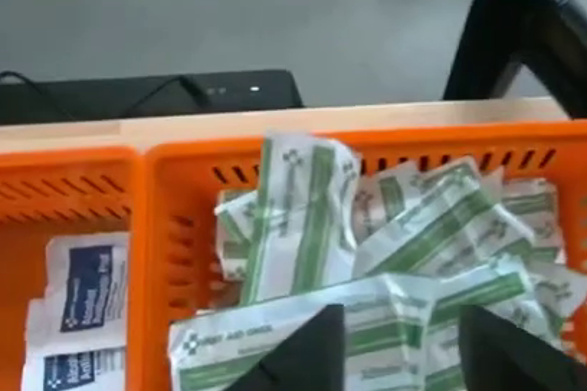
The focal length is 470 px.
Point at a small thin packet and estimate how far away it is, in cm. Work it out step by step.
Pixel: (85, 308)
Edges: (75, 353), (78, 237)
Apparent size = √((78 - 75)² + (353 - 237)²) = 116 px
Real size ≈ 4.7 cm
Distance from the camera = focal length × real size / apparent size = 470 × 4.7 / 116 = 19.0 cm
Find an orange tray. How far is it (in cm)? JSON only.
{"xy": [577, 153], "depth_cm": 14.4}
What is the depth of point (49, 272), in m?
0.190
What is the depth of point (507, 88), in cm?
20.8
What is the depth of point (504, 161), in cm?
15.2
